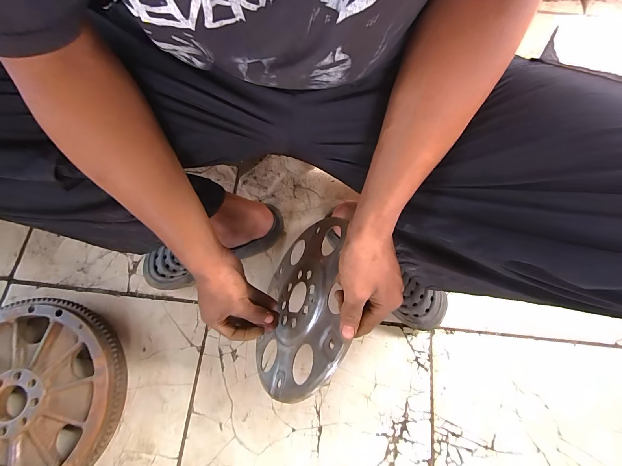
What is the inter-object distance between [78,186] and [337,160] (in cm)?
30.4

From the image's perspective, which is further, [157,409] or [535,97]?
[157,409]

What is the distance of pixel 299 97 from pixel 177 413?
0.53 meters

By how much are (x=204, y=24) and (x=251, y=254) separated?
41.1 cm

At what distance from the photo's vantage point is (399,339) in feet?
1.82

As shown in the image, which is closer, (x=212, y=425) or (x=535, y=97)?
(x=535, y=97)

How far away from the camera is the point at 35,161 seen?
30.1 centimetres

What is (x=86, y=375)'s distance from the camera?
1.719 feet

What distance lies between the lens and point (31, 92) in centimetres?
25.5

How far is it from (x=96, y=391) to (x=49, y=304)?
7.02 inches

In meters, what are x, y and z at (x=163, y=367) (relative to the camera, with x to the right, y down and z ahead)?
(-0.259, 0.236, 0.542)

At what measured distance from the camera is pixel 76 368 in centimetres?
52.0

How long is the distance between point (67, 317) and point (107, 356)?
0.10m

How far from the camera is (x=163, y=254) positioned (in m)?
0.57

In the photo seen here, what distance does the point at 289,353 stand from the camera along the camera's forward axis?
422 millimetres

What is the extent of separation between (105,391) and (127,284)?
0.19 meters

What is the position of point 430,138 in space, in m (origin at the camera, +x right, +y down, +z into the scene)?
(0.109, -0.086, 0.281)

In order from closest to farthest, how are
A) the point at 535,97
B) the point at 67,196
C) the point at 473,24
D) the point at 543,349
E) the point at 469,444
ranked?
the point at 473,24 < the point at 535,97 < the point at 67,196 < the point at 469,444 < the point at 543,349

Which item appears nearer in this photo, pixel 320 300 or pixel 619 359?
pixel 320 300

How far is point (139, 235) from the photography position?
0.45m

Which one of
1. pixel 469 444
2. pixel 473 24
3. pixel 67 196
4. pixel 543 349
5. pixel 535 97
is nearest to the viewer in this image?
pixel 473 24

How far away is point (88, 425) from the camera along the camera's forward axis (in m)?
0.47

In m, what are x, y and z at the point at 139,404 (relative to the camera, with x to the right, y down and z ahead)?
(-0.291, 0.291, 0.525)
